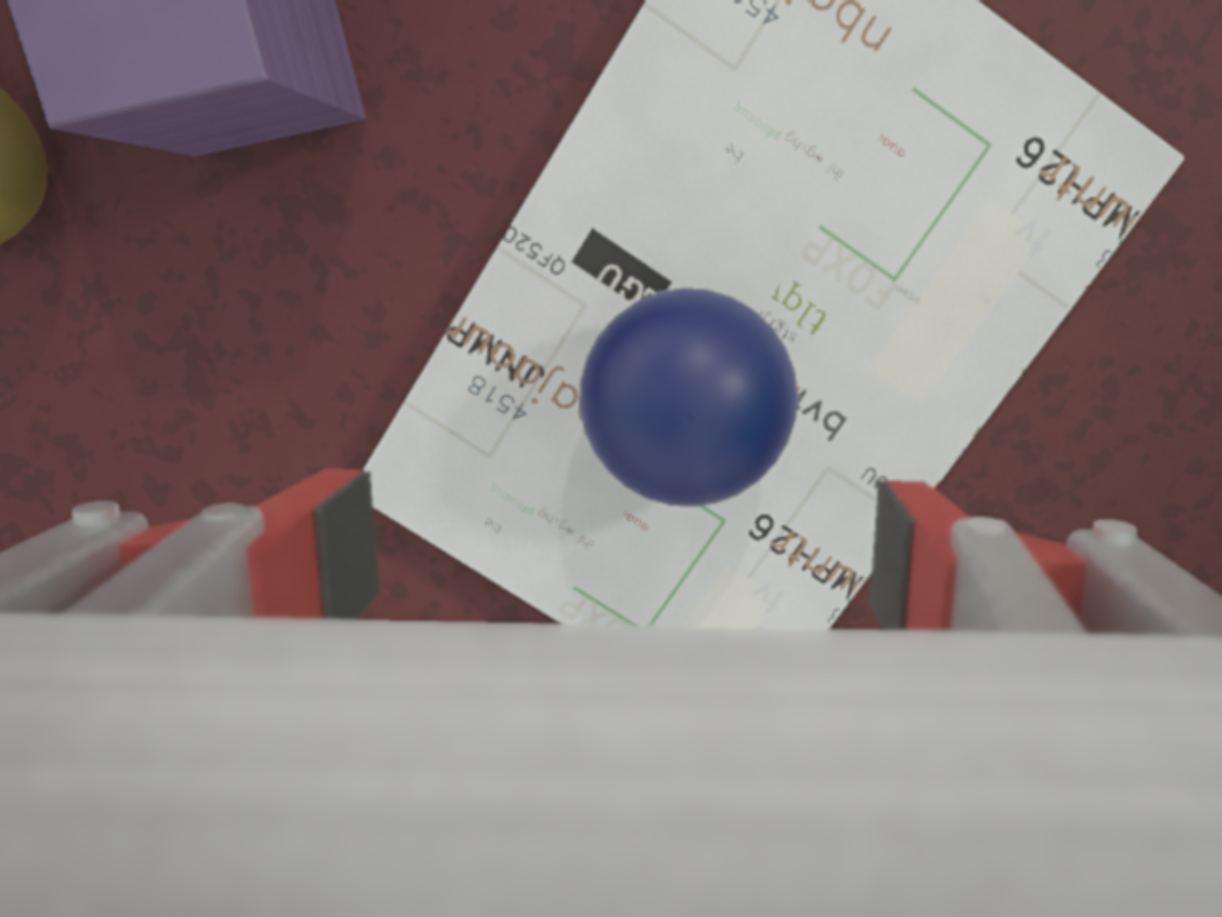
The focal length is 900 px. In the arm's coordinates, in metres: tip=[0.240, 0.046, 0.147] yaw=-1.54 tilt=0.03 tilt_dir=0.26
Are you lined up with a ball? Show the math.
Ball: pixel (688, 398)
Where the gripper would land: (650, 439)
Error right in the picture ≈ 0.008 m
Error up in the picture ≈ 0.010 m
Picture right, in the arm's axes = (cos(yaw), sin(yaw)) = (cos(-1.54), sin(-1.54)) = (0.031, -1.000)
Picture up, in the arm's axes = (-sin(yaw), cos(yaw)) = (1.000, 0.031)
Move = error right × picture right + error up × picture up = 0.008 × (0.031, -1.000) + 0.010 × (1.000, 0.031) = (0.010, -0.008) m
New position = tip + move = (0.240, 0.046) + (0.010, -0.008) = (0.250, 0.038) m
Distance to move = √(0.010² + (-0.008)²) = 0.013 m
Lined up (within 0.02 m)? 0.013 < 0.02, so yes
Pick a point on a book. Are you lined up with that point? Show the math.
Book: pixel (800, 207)
Where the gripper would land: (650, 439)
Error right in the picture ≈ 0.039 m
Error up in the picture ≈ 0.056 m
Picture right, in the arm's axes = (cos(yaw), sin(yaw)) = (cos(-1.54), sin(-1.54)) = (0.031, -1.000)
Picture up, in the arm's axes = (-sin(yaw), cos(yaw)) = (1.000, 0.031)
Move = error right × picture right + error up × picture up = 0.039 × (0.031, -1.000) + 0.056 × (1.000, 0.031) = (0.057, -0.037) m
New position = tip + move = (0.240, 0.046) + (0.057, -0.037) = (0.297, 0.009) m
Distance to move = √(0.057² + (-0.037)²) = 0.068 m
Lined up (within 0.02 m)? 0.068 ≥ 0.02, so no
